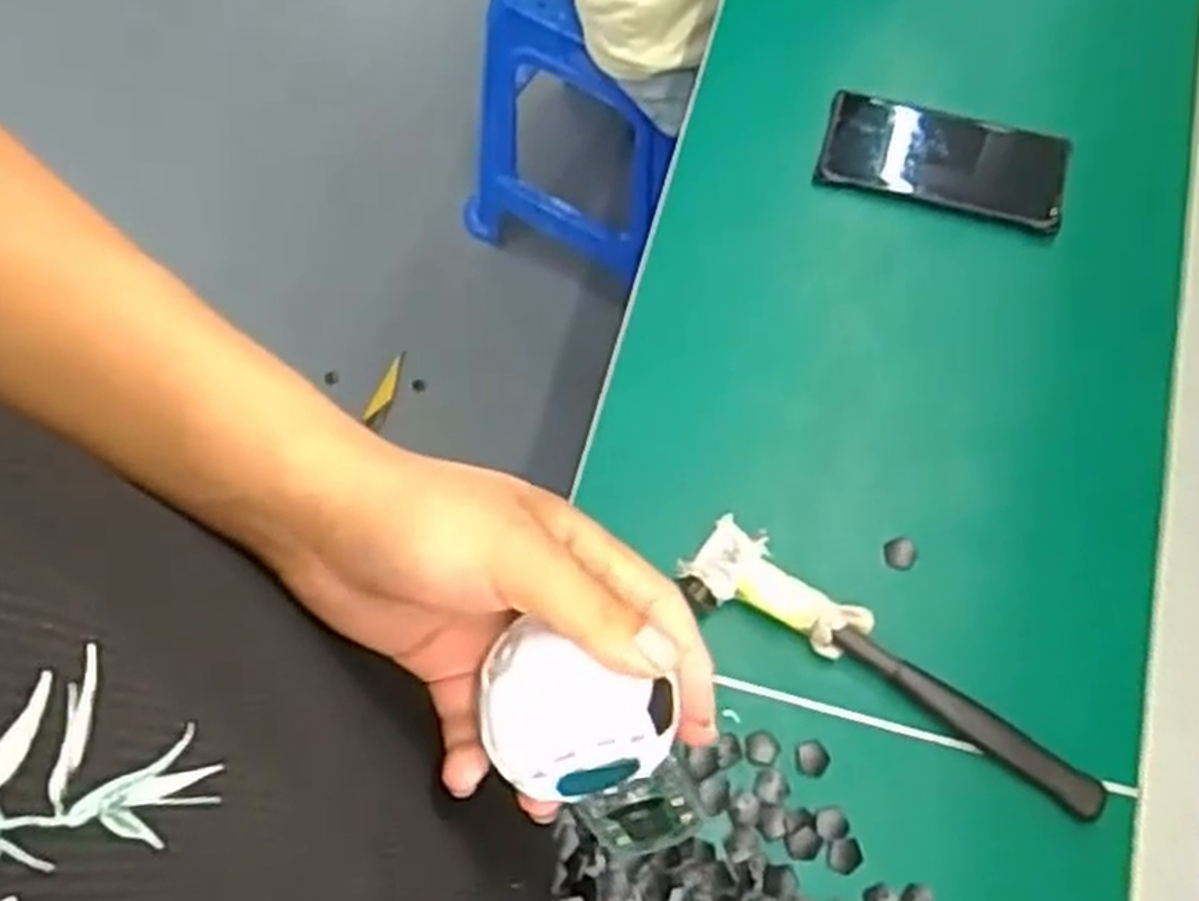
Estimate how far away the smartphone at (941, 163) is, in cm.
75.6
